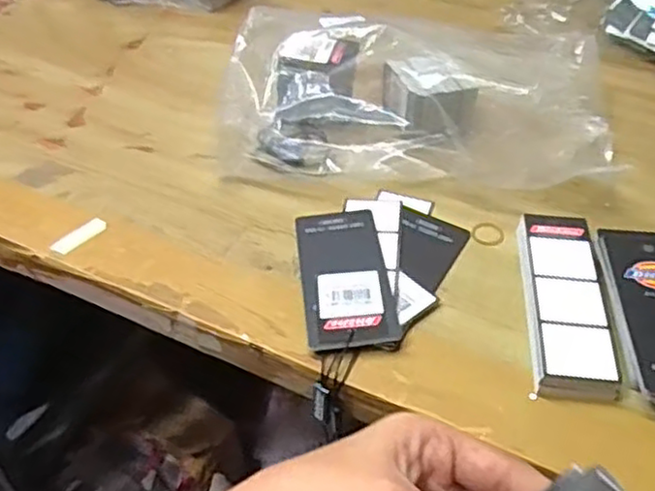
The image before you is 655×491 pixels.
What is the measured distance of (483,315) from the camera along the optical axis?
385 millimetres

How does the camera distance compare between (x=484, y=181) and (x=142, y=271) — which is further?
(x=484, y=181)

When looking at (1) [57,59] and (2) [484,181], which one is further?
(1) [57,59]

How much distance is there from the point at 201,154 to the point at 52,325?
0.496 metres

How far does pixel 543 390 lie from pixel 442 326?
0.207 feet

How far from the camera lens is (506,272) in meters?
0.407

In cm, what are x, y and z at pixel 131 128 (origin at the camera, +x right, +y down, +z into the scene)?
(-14.4, -8.6, 50.5)

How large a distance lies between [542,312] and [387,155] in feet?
0.482

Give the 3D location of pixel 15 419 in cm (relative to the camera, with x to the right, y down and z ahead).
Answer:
(-40.8, 22.8, 90.5)

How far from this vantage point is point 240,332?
37.5cm

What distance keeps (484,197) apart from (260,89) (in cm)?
17.1

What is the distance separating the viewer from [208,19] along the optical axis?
63.0 centimetres

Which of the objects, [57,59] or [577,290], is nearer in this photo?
[577,290]

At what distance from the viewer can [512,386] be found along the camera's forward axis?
35.2cm

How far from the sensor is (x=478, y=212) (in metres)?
0.447

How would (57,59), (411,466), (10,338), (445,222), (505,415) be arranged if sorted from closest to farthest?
(411,466) < (505,415) < (445,222) < (57,59) < (10,338)

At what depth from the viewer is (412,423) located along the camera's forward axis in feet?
0.775

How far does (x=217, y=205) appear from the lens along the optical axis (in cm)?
44.4

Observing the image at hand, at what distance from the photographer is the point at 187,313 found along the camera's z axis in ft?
1.259

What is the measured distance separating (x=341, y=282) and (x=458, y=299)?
0.221 feet

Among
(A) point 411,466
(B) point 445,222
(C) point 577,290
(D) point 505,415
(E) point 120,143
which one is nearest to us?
(A) point 411,466

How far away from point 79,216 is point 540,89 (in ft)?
1.071

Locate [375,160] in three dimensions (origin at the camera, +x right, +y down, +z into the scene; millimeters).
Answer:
(31, -55, 447)
